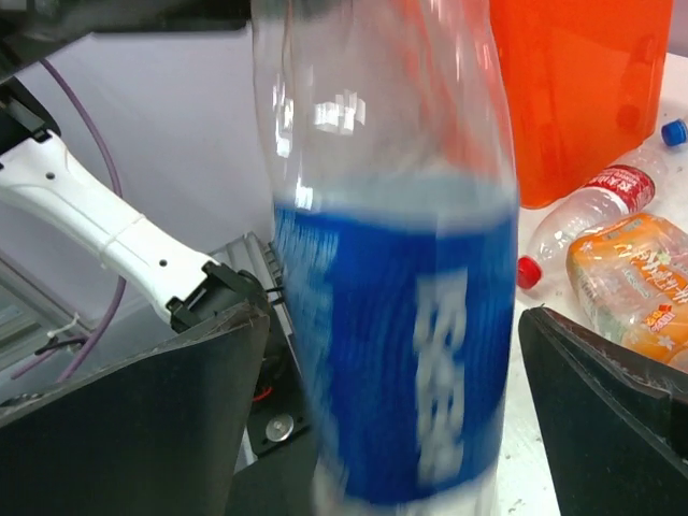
Prompt: Seen from the wrist camera, if a straight sideways move brings the gripper against the red-labelled bottle at (593,204), which side of the red-labelled bottle at (593,204), left or right, stays untouched?
A) left B) right
Response: B

Prompt: To put the orange label at (658,284) dead centre, is aiming the camera a bit more to the right the correct fix?
A) no B) yes
Response: B

